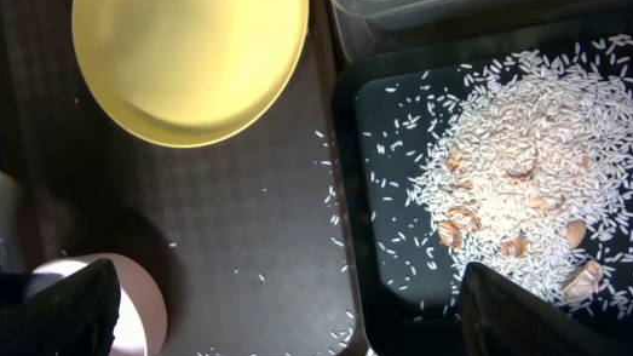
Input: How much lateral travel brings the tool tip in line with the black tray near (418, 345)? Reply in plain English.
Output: In the left-right direction, the black tray near (418, 345) is displaced from the claw by 0.087 metres to the right.
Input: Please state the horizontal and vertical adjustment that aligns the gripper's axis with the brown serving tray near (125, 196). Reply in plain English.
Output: The sideways and vertical offset from the gripper's axis to the brown serving tray near (125, 196) is 0.132 metres to the left and 0.096 metres down.
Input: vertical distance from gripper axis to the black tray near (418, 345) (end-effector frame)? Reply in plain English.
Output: In the gripper's frame, the black tray near (418, 345) sits relative to its pointing line, up or down, at 0.151 metres down.
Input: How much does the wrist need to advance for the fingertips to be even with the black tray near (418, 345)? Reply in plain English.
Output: The black tray near (418, 345) lies ahead of the gripper tips, along the gripper axis, by 0.110 metres.
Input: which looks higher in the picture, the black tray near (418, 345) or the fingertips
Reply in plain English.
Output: The fingertips are higher in the picture.
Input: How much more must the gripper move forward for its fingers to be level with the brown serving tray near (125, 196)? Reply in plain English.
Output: The axial distance from the jaws to the brown serving tray near (125, 196) is 0.205 metres.
